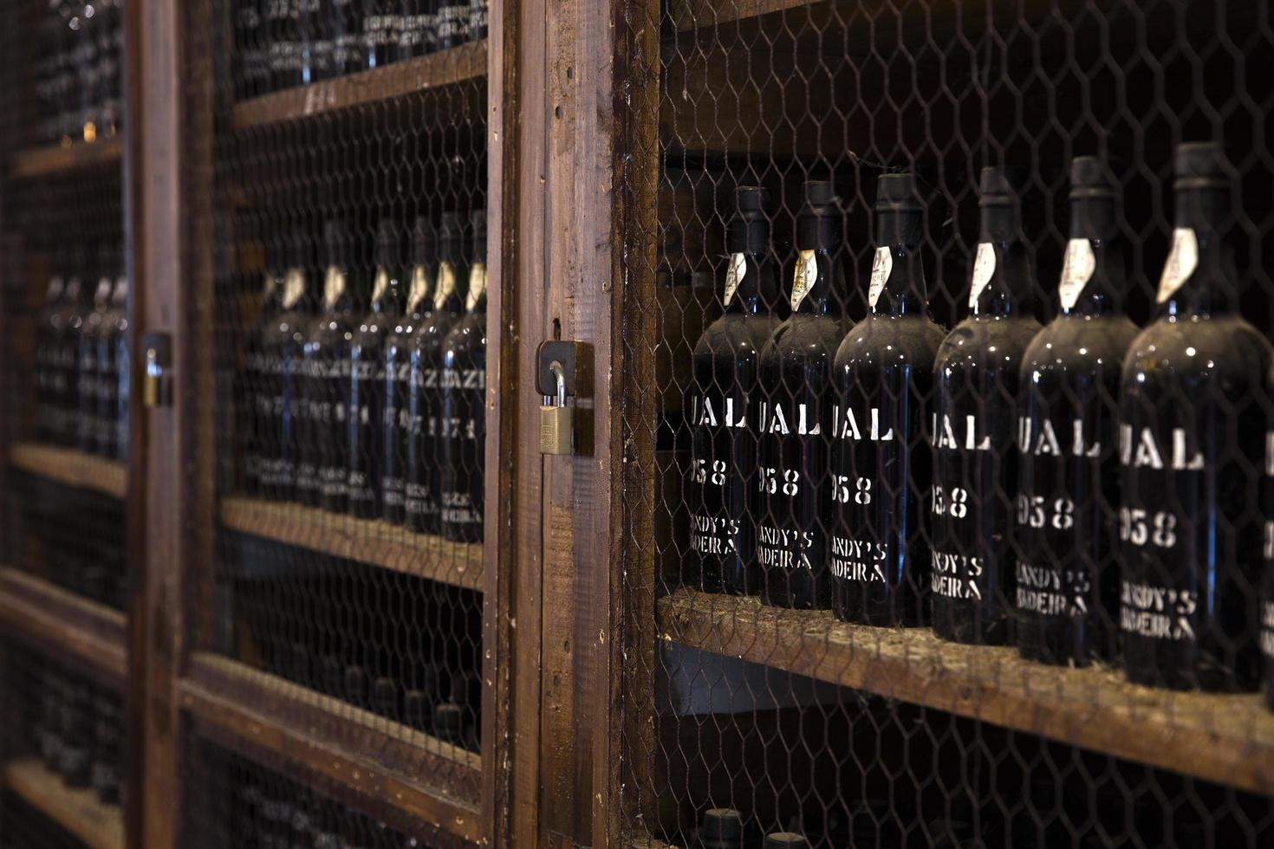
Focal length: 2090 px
- How far would I have to move to get from the dark glass bottle located at 1075,443 to the brass padlock located at 555,419 in a straight line in centimeters? Spell it out.
- Thirty-nine centimetres
- Guess the length of the dark glass bottle located at 1075,443. Measure in centimeters. Spell it out.
- Twenty-nine centimetres
- How long is the brass padlock located at 555,419 in reality in centimeters? Spell it out.
- Six centimetres
